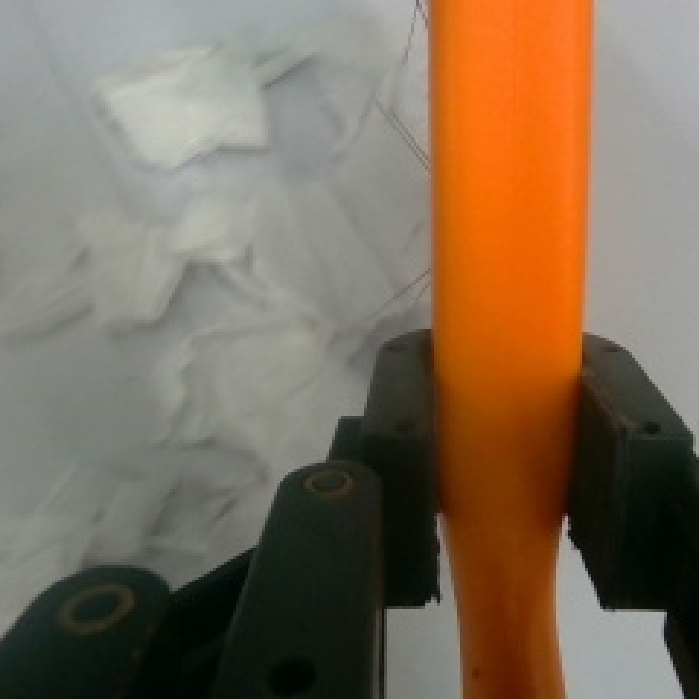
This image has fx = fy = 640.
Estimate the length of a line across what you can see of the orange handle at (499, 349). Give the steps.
True size ≈ 2.1 cm
Edges: (435, 349), (581, 349)
Apparent size = 581 - 435 = 146 px
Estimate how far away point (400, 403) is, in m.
0.085
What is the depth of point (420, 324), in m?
0.196
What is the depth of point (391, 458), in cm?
7.7
